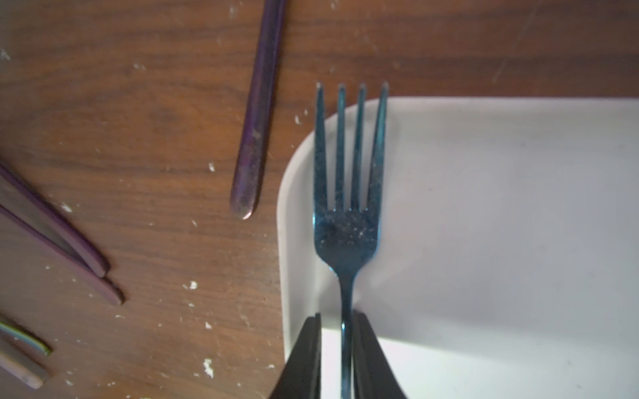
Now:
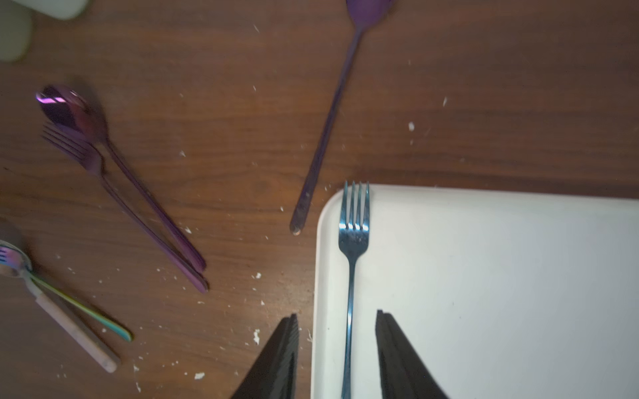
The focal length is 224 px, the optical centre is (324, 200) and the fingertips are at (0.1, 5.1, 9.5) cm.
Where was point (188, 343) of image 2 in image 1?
[120, 365]
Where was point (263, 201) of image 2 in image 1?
[175, 152]
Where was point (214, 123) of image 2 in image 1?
out of view
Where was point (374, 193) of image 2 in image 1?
[395, 119]
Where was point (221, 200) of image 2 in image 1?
[100, 152]
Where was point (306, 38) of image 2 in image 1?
out of view
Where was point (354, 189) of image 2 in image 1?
[344, 122]
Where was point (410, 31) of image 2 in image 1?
out of view
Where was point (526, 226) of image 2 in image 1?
out of view
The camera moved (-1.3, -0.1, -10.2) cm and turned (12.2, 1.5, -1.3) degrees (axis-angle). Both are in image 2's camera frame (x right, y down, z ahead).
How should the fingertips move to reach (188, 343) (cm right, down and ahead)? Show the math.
Match in image 1: (120, 365)
Lens distortion: small
With the camera's turn undone = (120, 365) rotated by (-12.2, -1.5, 1.3) degrees = (57, 454)
Parallax in x = 57 - 188 = -131 px
Pixels from centre = 57 - 324 = -267 px
Depth = (focal length × move right - pixels from centre × move ahead) / parallax = (224 × (-1.3) - (-267) × (-10.2)) / (-131) = (-291.2 - 2723.4) / (-131) = -3014.6 / (-131) = 23.0 cm
Right of the camera ≈ -14.0 cm
Down from the camera ≈ 13.8 cm
Offset = (right, down, depth) - fingertips = (-14.0, 13.8, 23.0) - (0.1, 5.1, 9.5) = (-14.1, 8.7, 13.5) cm
Between the fingers? no
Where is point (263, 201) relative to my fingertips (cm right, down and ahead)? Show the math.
Match in image 1: (175, 152)
Lens distortion: small
With the camera's turn undone = (175, 152) rotated by (-12.2, -1.5, 1.3) degrees = (171, 197)
Parallax in x = 171 - 263 = -92 px
Pixels from centre = 171 - 324 = -153 px
Depth = (focal length × move right - pixels from centre × move ahead) / parallax = (224 × (-1.3) - (-153) × (-10.2)) / (-92) = (-291.2 - 1560.6) / (-92) = -1851.8 / (-92) = 20.1 cm
Right of the camera = (x - centre x) × depth / focal length = (263 - 324) × 20.1 / 224 = -5.5 cm
Down from the camera = (y - centre y) × depth / focal length = (201 - 200) × 20.1 / 224 = 0.1 cm
Offset = (right, down, depth) - fingertips = (-5.5, 0.1, 20.1) - (0.1, 5.1, 9.5) = (-5.6, -5.0, 10.6) cm
Between the fingers? no
